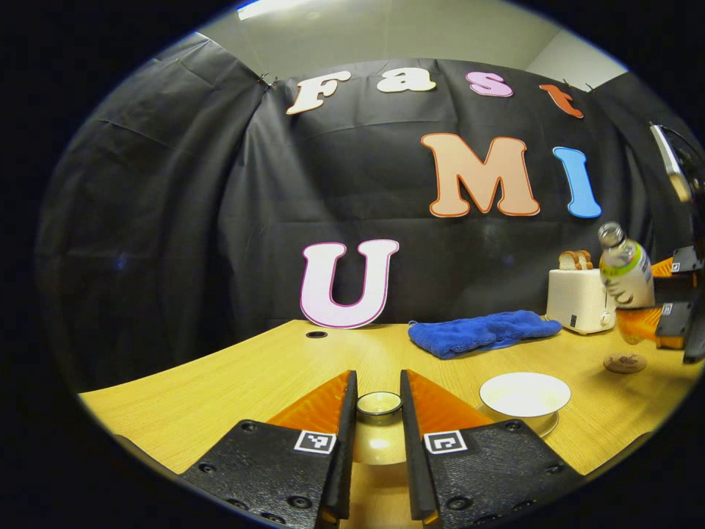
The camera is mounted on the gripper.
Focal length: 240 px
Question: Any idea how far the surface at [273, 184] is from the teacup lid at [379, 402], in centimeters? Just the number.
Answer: 79.2

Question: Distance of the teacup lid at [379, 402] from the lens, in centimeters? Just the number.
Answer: 11.2

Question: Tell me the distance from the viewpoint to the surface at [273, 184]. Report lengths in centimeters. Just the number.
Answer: 73.3

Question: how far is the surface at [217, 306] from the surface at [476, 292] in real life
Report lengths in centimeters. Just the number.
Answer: 75.6

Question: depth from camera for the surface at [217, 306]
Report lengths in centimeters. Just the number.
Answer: 60.1

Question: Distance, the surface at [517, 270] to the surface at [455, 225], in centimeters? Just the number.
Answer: 24.4

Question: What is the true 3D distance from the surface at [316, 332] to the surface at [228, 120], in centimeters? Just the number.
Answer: 87.6

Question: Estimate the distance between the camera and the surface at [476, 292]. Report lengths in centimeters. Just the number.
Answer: 60.5

